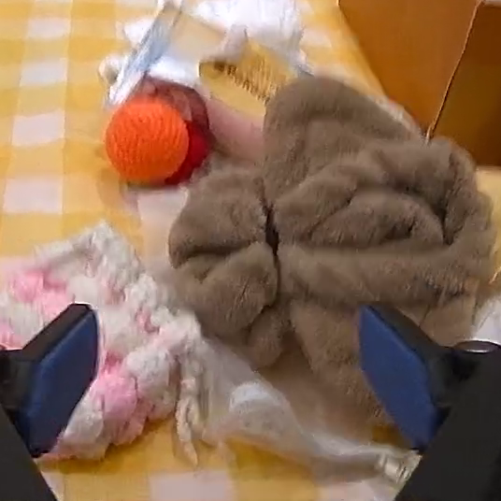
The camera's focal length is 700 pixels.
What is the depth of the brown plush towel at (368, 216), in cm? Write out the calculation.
Physical size ≈ 11.5 cm
Edge pixels: (239, 360), (439, 139)
Apparent size = √((439 − 239)² + (360 − 139)²) = 298 px
Distance from the camera = focal length × physical size ÷ apparent size = 700 × 11.5 ÷ 298 = 27.0 cm
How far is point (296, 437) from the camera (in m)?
0.234
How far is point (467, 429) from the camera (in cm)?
7.6
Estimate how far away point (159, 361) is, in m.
0.242
